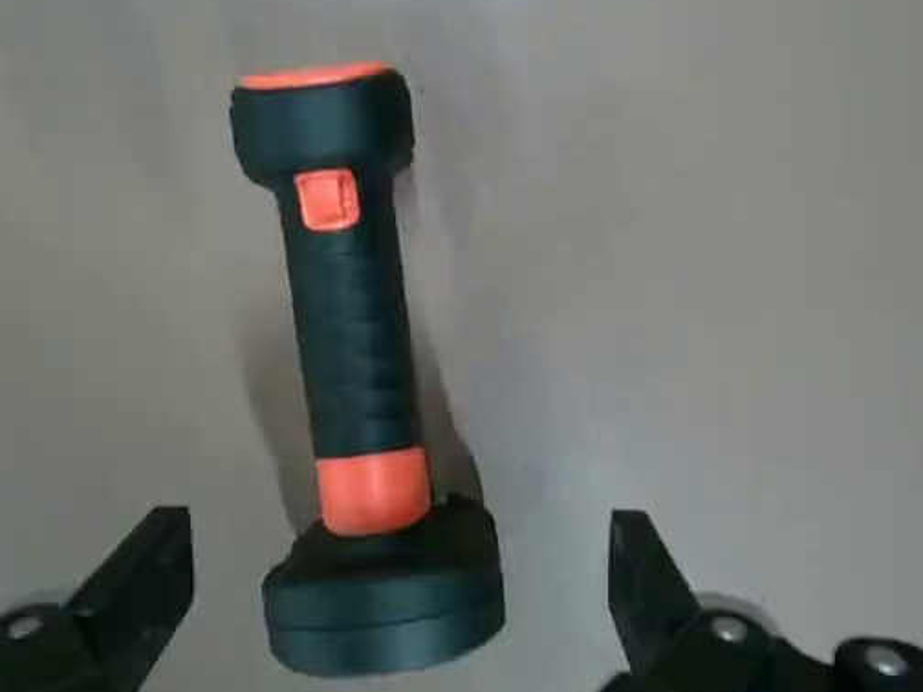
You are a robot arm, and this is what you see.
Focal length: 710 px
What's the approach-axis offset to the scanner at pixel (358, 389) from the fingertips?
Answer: 0.040 metres
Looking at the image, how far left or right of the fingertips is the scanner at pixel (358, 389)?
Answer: Left by 0.015 metres
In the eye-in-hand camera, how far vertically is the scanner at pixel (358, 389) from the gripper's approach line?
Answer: Up by 0.019 metres
